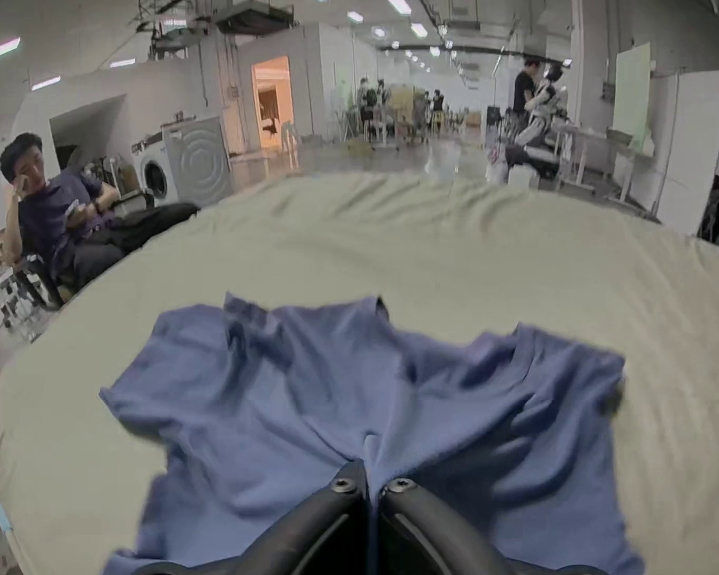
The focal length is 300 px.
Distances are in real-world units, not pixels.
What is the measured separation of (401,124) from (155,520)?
6.405m

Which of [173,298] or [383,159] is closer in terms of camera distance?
[173,298]

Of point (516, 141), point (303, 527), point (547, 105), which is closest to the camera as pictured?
point (303, 527)

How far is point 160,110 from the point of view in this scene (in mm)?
5064

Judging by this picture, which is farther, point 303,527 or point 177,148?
point 177,148

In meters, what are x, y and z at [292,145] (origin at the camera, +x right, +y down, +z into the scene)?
(-1.401, -3.010, 5.816)

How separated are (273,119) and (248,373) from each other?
774.0 centimetres

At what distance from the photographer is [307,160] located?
4.702 metres

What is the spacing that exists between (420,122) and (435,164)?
235.5cm

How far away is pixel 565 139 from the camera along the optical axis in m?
3.113

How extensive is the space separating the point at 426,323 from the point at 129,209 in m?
1.264

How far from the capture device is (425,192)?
2.327ft

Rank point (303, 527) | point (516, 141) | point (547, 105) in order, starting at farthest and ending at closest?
point (516, 141) > point (547, 105) > point (303, 527)

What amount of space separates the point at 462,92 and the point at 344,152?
310.7cm

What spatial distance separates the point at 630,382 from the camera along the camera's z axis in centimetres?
20.5

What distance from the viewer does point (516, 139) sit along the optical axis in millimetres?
3252

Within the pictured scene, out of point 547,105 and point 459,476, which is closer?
point 459,476

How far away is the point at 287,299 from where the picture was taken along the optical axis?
0.352 meters

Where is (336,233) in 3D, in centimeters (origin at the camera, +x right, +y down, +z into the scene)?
(-3.9, -9.2, 50.7)

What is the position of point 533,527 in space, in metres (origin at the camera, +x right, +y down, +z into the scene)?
(0.104, 0.138, 0.117)

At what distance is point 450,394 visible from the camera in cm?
20.3

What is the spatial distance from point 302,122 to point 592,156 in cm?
594.0

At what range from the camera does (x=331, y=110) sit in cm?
616.4
